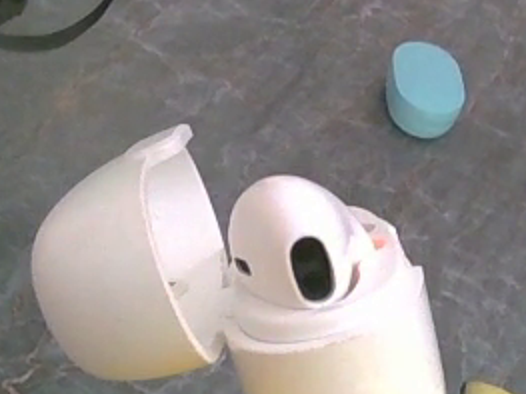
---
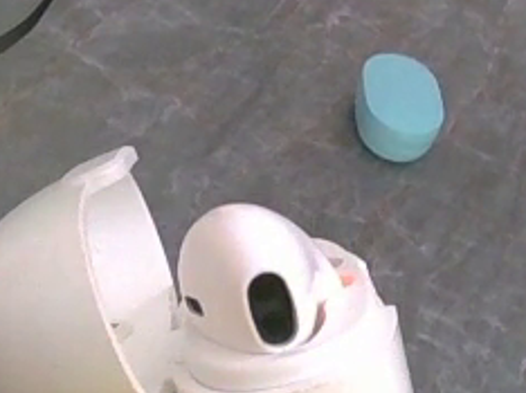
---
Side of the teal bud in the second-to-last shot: right.
